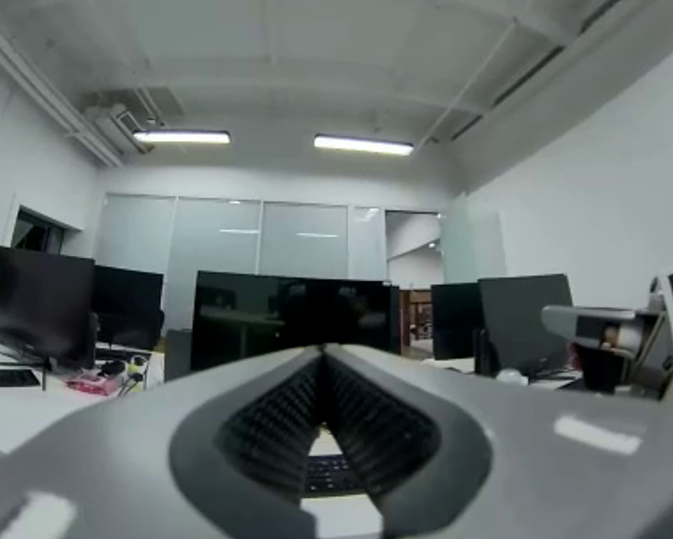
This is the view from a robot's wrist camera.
[INFO] closest to lens, the surface at (120,333) or the surface at (343,211): The surface at (120,333).
[INFO] the surface at (407,161)/the surface at (177,234) farther from lens: The surface at (407,161).
[INFO] range to the surface at (435,228): 377 centimetres.
[INFO] measured depth of the surface at (437,218): 380 centimetres.
[INFO] the surface at (262,306) depth from viewpoint: 78 centimetres.
[INFO] dist the surface at (343,211) to the surface at (177,234): 219 centimetres.
[INFO] distance the surface at (435,228) to the surface at (437,218): 17 centimetres.
